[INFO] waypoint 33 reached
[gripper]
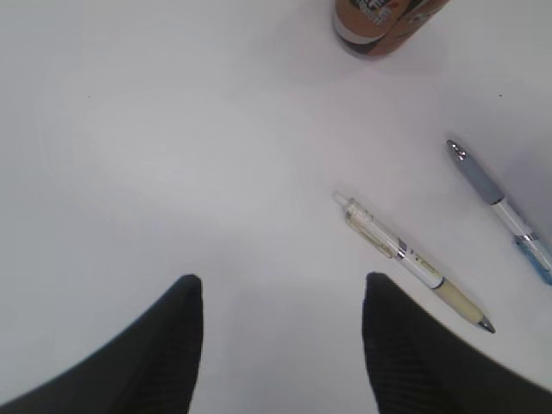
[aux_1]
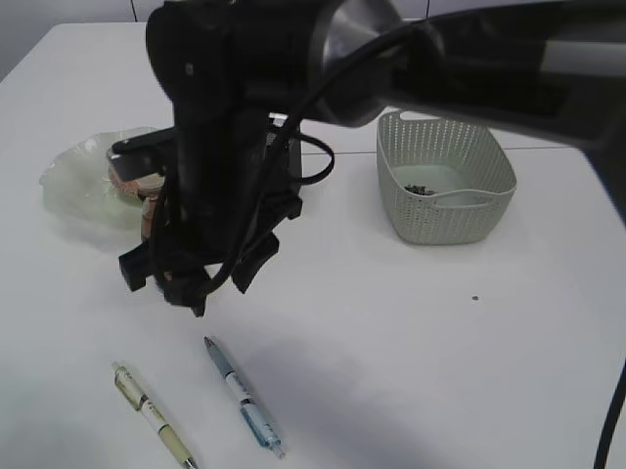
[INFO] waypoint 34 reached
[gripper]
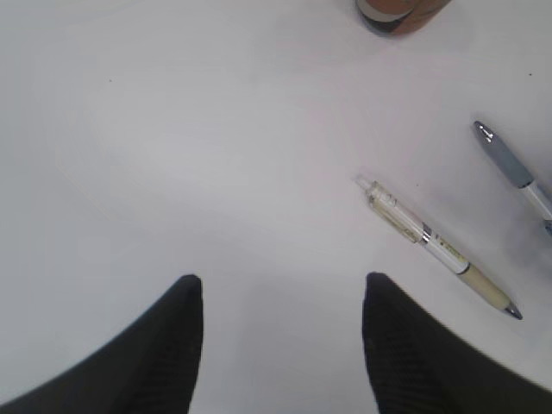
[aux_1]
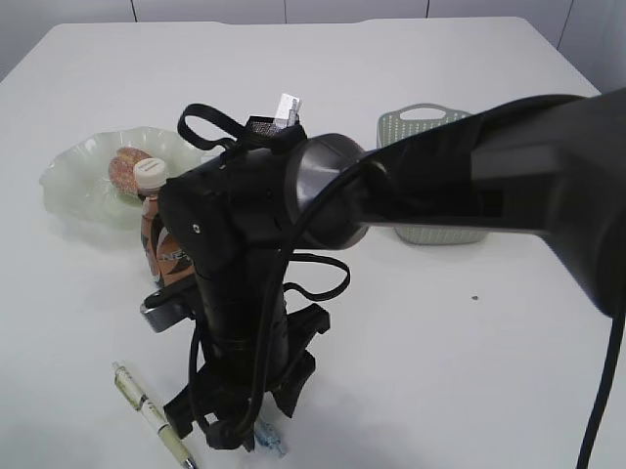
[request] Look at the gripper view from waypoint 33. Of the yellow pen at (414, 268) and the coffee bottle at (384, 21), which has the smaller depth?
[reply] coffee bottle
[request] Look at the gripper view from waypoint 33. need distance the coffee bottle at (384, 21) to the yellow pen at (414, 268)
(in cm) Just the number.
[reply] 16.0
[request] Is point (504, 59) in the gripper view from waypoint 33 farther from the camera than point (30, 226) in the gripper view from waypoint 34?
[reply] yes
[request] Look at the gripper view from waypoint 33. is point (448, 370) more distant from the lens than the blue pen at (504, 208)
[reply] no
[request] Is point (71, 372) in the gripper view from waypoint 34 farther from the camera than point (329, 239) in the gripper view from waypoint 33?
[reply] no
